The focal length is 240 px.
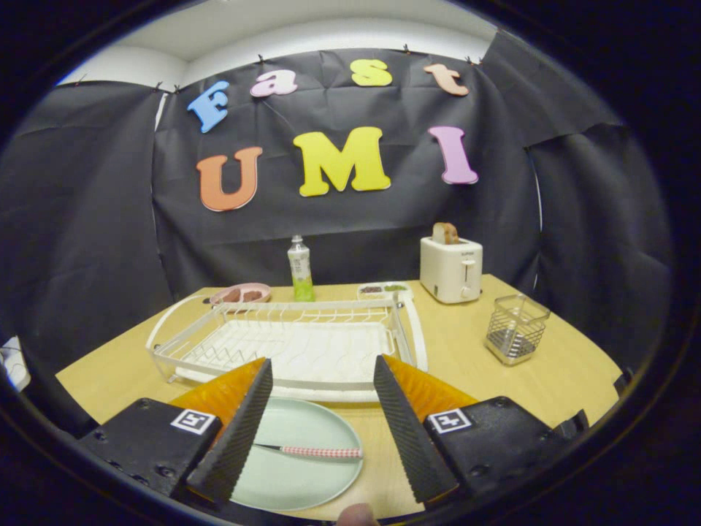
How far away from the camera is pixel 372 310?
55.7 centimetres

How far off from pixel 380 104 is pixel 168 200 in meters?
1.023

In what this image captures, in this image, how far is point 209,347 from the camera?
0.381m

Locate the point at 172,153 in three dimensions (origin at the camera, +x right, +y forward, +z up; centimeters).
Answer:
(-77.2, 70.9, 57.8)

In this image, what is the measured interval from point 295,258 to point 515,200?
96.0 centimetres

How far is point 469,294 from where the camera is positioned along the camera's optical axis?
53.9cm

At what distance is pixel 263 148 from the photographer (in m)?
0.778

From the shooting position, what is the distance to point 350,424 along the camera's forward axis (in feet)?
0.622

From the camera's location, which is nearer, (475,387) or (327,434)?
(327,434)

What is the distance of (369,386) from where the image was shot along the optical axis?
0.217 m

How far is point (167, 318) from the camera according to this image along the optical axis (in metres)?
0.532

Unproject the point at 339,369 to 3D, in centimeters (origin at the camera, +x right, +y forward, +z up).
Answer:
(-1.4, 32.8, -18.7)

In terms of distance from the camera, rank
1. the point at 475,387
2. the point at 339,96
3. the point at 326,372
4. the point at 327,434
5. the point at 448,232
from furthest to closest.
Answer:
the point at 339,96 → the point at 448,232 → the point at 326,372 → the point at 475,387 → the point at 327,434

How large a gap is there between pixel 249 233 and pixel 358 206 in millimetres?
431

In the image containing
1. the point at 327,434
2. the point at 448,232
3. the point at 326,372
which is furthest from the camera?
the point at 448,232

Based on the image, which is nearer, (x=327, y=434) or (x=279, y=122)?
(x=327, y=434)

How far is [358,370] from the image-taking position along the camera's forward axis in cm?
32.0

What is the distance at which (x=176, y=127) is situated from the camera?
0.680 m

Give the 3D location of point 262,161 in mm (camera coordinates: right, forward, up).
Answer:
(-329, 789, 459)

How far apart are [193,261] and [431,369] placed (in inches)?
38.63

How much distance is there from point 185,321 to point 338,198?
0.696 m

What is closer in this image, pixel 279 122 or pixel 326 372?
pixel 326 372

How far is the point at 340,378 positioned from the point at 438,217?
30.25 inches
